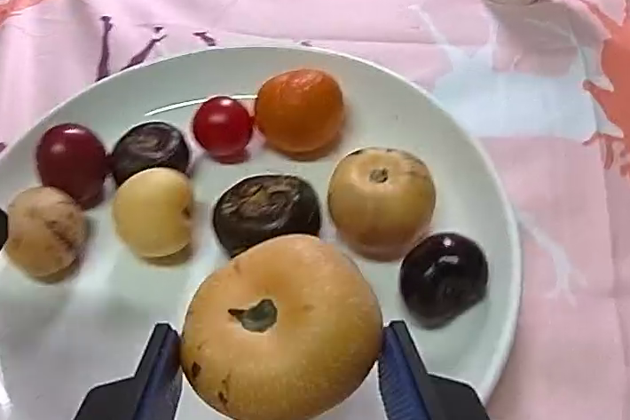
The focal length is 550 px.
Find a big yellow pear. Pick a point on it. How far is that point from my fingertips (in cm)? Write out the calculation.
Where the fingertips would meet: at (288, 350), depth ≈ 12.9 cm
Big yellow pear: at (283, 330), depth ≈ 11.1 cm
Ahead = object depth − fingertip depth = 11.1 − 12.9 = -1.8 cm
Right of the fingertips ≈ -0.1 cm
Down from the fingertips ≈ -0.9 cm
Distance = √(ahead² + right² + down²) = √((-1.8)² + (-0.1)² + (-0.9)²) = 2.0 cm
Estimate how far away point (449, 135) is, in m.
0.240
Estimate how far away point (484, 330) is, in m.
0.182
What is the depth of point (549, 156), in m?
0.257
